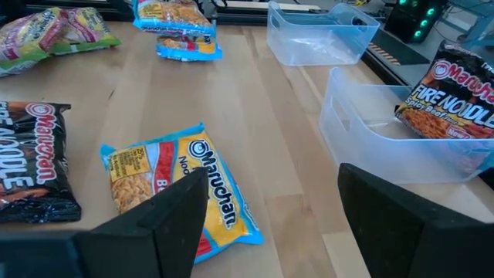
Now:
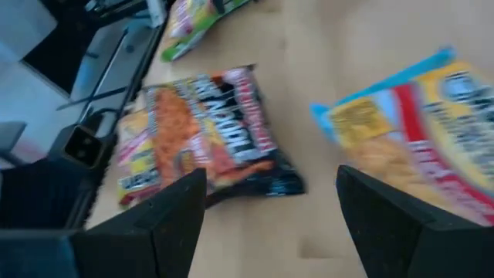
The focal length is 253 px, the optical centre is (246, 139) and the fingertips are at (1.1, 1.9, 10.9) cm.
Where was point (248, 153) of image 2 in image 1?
[22, 180]
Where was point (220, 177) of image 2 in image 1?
out of view
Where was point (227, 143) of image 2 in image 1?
[1, 168]
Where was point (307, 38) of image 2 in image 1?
[133, 96]
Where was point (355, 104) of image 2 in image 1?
[133, 150]
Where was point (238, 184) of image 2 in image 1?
[3, 208]
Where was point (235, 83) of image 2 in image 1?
[38, 116]
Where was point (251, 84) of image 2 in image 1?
[53, 121]
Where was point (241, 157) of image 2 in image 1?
[13, 182]
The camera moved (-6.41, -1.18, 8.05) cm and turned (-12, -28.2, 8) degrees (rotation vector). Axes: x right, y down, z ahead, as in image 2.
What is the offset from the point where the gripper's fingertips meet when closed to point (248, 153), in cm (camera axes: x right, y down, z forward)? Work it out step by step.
Same point in image 1: (22, 180)
Lens distortion: small
Without the rotation = (22, 180) rotated by (12, 28.2, -8) degrees = (190, 139)
Parallax in x = 190 - 248 = -58 px
Pixels from centre = 190 - 246 = -56 px
Depth = (focal length * move right - pixels from centre * move ahead) / parallax = (253 * (-6.41) - (-56) * 8.05) / (-58) = (-1621.73 - (-450.8)) / (-58) = -1170.93 / (-58) = 20.2 cm
Right of the camera = (x - centre x) * depth / focal length = (248 - 246) * 20.2 / 253 = 0.2 cm
Down from the camera = (y - centre y) * depth / focal length = (153 - 139) * 20.2 / 253 = 1.1 cm
From the fingertips = (right, down, depth) - fingertips = (0.2, 1.1, 20.2) - (1.1, 1.9, 10.9) = (-0.9, -0.8, 9.3) cm
Is that point where the fingertips would close? no
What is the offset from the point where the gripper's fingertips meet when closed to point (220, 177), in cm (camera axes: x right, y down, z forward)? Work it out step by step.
Same point in image 1: out of view, so can't triangulate
Depth ≈ 19.1 cm
Right of the camera = (x - centre x) * depth / focal length = (220 - 246) * 19.1 / 253 = -2.0 cm
Down from the camera = (y - centre y) * depth / focal length = (177 - 139) * 19.1 / 253 = 2.9 cm
From the fingertips = (right, down, depth) - fingertips = (-2.0, 2.9, 19.1) - (1.1, 1.9, 10.9) = (-3.1, 1.0, 8.2) cm
Is that point where the fingertips would close? no
